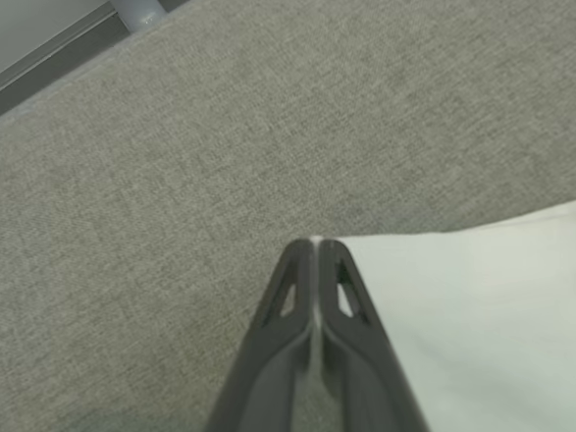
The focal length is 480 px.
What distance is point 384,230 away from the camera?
0.136m

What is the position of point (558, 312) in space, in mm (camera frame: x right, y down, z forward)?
(73, 26, 126)

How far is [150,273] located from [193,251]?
0.014 m

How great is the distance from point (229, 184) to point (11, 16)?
1.342 ft

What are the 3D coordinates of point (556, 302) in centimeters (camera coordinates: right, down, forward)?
(7.3, 2.4, 12.7)

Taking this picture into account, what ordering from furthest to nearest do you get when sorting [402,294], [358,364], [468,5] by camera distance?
[468,5], [402,294], [358,364]

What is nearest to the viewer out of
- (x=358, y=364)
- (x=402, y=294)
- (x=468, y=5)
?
(x=358, y=364)

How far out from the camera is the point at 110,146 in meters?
0.159

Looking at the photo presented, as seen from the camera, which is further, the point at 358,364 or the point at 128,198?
the point at 128,198

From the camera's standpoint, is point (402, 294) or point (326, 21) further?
point (326, 21)

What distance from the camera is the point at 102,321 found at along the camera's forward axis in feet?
0.455

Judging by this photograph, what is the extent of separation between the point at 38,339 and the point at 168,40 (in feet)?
0.354

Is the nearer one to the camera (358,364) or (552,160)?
(358,364)

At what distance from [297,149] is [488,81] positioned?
0.204 feet

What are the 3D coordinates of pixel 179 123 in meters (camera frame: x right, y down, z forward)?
(-0.035, -0.030, 0.157)

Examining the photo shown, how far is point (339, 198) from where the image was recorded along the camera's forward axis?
14.0 cm

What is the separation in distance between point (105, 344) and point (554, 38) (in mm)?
164

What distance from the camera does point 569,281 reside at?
0.418 ft

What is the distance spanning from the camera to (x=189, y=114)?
0.516 feet

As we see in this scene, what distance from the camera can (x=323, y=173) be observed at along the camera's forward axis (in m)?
0.143

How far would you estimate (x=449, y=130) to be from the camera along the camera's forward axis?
0.469ft

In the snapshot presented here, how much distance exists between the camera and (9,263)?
14.9cm

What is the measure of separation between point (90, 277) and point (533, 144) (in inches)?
5.37
